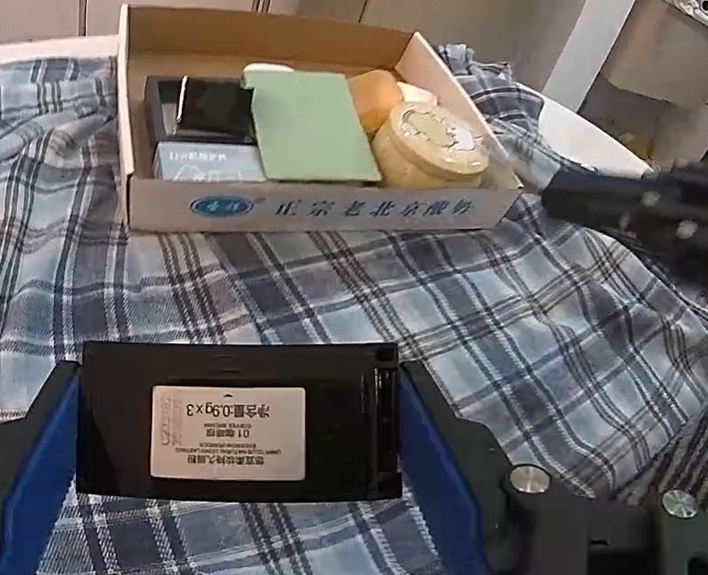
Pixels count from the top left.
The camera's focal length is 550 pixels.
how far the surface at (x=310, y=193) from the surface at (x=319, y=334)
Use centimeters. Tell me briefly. distance from the surface at (x=310, y=193) to the surface at (x=319, y=334) is roughly 7.1 cm
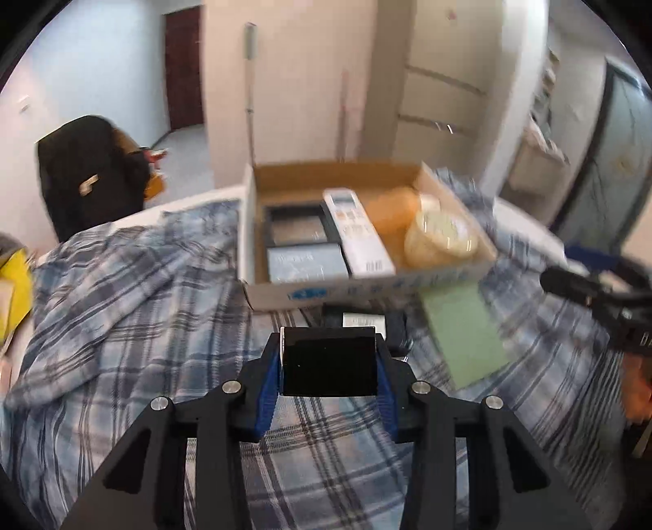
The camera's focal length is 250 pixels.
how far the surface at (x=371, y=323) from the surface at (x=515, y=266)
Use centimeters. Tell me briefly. distance from the surface at (x=371, y=323) to the surface at (x=515, y=266) is roughly 22.6 cm
